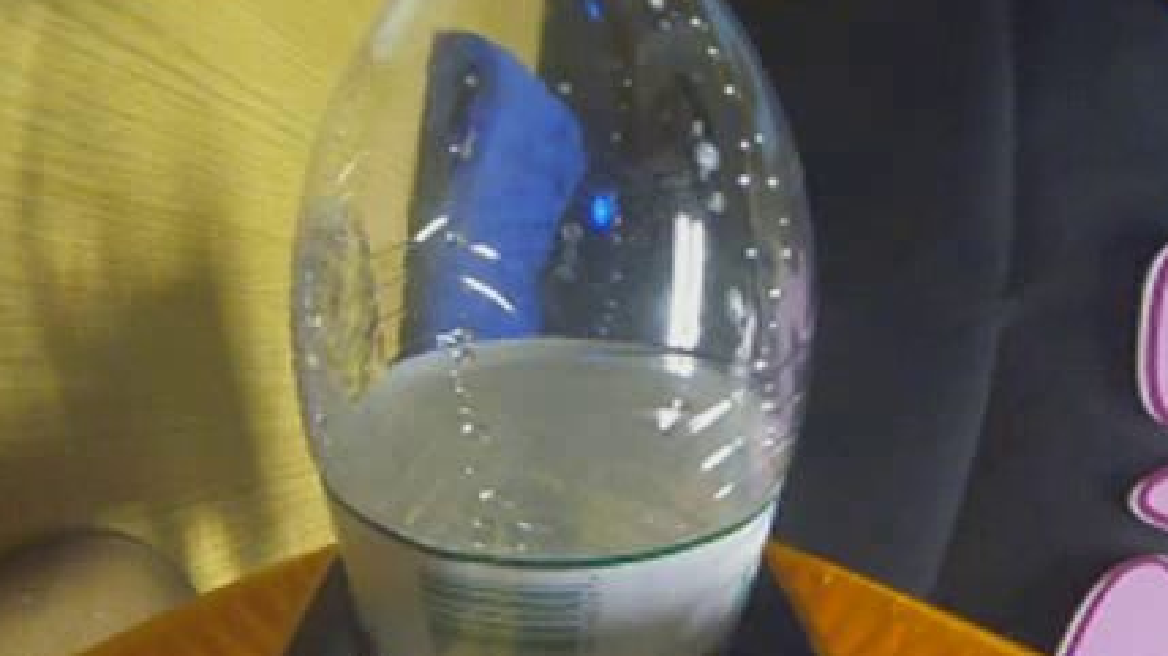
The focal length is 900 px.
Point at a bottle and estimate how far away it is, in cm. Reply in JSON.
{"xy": [551, 254], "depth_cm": 9.1}
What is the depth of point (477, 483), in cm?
9.9
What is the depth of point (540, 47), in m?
0.09
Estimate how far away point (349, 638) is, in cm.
12.7
